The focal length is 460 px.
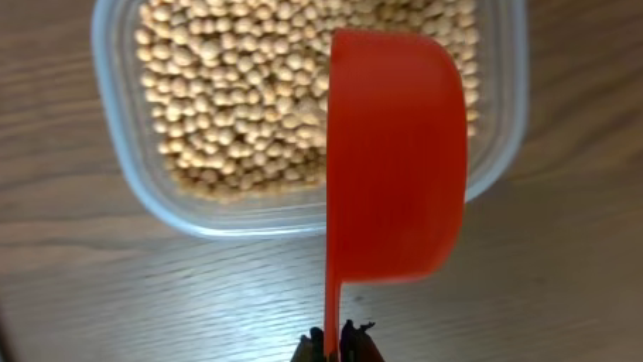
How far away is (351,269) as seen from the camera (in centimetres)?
9.6

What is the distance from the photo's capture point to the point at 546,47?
0.243 m

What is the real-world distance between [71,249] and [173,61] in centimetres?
14.4

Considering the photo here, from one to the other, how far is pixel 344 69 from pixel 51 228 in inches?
9.09

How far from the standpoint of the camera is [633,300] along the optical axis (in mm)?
278

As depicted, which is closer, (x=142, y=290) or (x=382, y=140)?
(x=382, y=140)

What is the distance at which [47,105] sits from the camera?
243mm

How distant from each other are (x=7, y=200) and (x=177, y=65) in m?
0.147

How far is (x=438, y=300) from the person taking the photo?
0.274 m

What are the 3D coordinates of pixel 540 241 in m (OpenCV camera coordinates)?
(0.129, 0.036, 0.268)

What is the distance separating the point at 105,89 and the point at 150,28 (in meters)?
0.031

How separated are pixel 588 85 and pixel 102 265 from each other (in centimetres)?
29.0

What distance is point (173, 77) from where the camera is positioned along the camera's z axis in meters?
0.189

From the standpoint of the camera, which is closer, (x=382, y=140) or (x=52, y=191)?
(x=382, y=140)

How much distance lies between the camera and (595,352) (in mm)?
285

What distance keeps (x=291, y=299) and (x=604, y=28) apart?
0.225m

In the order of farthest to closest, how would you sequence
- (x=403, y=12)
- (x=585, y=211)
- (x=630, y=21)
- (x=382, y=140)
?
(x=585, y=211)
(x=630, y=21)
(x=403, y=12)
(x=382, y=140)

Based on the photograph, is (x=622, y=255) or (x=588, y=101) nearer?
(x=588, y=101)

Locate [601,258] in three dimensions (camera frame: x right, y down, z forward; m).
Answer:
(0.168, 0.046, 0.271)

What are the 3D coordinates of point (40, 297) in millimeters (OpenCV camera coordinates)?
(-167, 69, 267)

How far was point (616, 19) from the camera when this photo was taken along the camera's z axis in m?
0.241

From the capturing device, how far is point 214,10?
185 millimetres

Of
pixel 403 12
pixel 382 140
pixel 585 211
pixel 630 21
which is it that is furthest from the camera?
pixel 585 211
